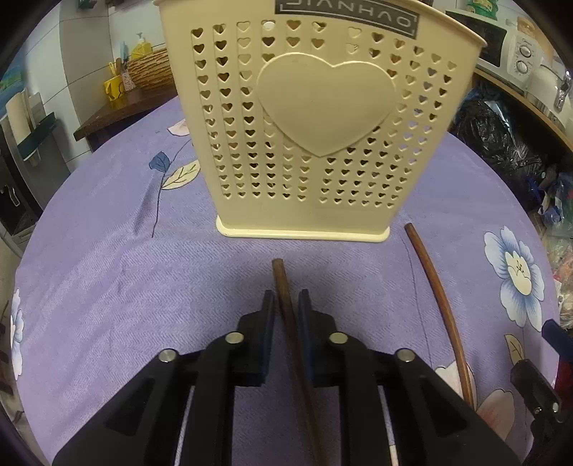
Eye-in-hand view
Camera-to-pixel <158, 157> range? Use centimeters. Roughly is fine. Reply in plain English.
Answer: Its depth is about 21 cm.
Would you say pixel <394, 246> sits under 12 cm away from the camera?
Answer: No
If I'm looking through this camera, how far away is pixel <311, 105>? Use centimeters. Roughly is fine. Reply in plain English.
Answer: About 8 cm from the camera.
Depth of pixel <143, 159> from the viewer? Use centimeters. Roughly is fine. Reply in plain English.
Answer: I'd estimate 21 cm.
What's the camera's distance to pixel <275, 407>? Use centimeters. Roughly is fine. Reply in plain English.
Answer: Depth: 9 cm.
nearer the camera? pixel <421, 107> or pixel <218, 143>
Reply in plain English.
Answer: That would be pixel <421, 107>.
Report the point-to-point distance between pixel <394, 246> and pixel <143, 159>. Use centimeters. Roughly is fine. Reply in plain English.
Answer: I get 28 cm.
how far is it pixel <275, 407> to pixel <158, 157>
Use centimeters. Roughly is fine. Reply in plain English.
Answer: I get 26 cm.
